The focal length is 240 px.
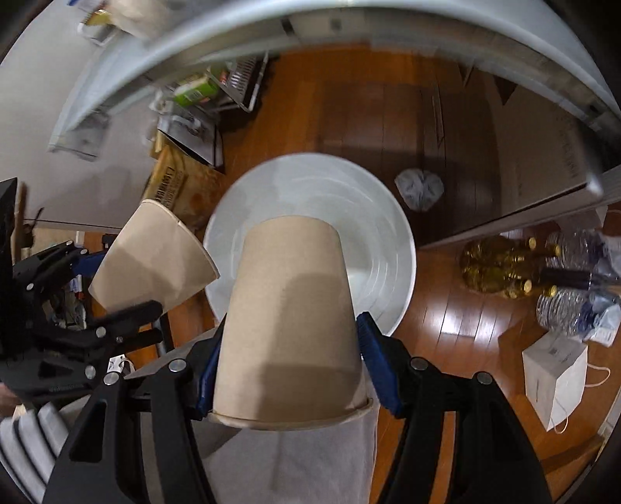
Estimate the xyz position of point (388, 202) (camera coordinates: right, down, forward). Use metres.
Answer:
(0.103, -0.067, 0.255)

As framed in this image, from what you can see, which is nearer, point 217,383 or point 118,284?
point 217,383

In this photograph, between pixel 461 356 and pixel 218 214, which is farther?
pixel 461 356

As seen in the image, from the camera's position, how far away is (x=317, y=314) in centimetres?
9.4

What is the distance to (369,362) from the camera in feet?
0.30

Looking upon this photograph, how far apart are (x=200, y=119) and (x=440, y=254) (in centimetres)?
97.0

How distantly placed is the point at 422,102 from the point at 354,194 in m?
0.63

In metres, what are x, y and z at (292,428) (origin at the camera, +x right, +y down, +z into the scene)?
(-0.002, 0.056, 0.065)

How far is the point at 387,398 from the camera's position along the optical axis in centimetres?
7.1

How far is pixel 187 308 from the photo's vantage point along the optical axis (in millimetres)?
980

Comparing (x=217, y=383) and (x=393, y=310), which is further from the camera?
(x=393, y=310)

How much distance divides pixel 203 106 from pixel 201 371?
3.043 ft

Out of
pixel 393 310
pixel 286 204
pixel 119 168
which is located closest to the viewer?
pixel 393 310

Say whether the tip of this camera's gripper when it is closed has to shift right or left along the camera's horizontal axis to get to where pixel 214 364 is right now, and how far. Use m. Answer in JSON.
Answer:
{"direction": "left", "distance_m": 0.035}

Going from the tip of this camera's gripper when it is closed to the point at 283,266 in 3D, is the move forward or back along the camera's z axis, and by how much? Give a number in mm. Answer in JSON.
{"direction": "back", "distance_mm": 25}

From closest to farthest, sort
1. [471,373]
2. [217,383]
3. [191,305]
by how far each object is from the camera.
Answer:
1. [217,383]
2. [471,373]
3. [191,305]

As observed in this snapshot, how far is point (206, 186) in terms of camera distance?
781 mm

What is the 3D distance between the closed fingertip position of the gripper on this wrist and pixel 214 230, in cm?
24.1

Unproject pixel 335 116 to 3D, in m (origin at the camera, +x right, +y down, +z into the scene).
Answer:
(0.134, -0.531, 0.756)

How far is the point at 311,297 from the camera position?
9.7 cm

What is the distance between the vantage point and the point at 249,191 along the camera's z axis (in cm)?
32.2

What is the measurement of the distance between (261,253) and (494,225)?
22.5 centimetres

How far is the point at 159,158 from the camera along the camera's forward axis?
1.901 feet

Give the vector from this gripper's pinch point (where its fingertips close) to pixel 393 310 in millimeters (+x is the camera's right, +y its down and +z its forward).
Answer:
(111, 23, 135)

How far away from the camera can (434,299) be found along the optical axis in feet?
2.18

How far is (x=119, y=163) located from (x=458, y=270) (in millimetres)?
1101

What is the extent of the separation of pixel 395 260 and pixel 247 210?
225 mm
